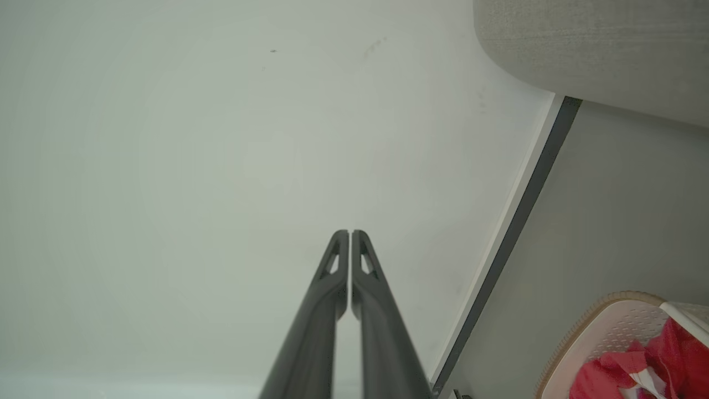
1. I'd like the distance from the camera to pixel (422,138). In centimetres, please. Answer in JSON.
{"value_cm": 54.2}
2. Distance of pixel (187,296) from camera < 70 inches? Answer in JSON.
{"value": true}
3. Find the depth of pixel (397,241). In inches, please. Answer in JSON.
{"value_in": 26.1}
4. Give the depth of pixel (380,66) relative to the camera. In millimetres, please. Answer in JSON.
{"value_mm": 472}
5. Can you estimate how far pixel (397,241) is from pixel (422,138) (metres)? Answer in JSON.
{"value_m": 0.250}
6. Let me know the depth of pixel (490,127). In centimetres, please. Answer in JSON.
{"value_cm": 54.0}
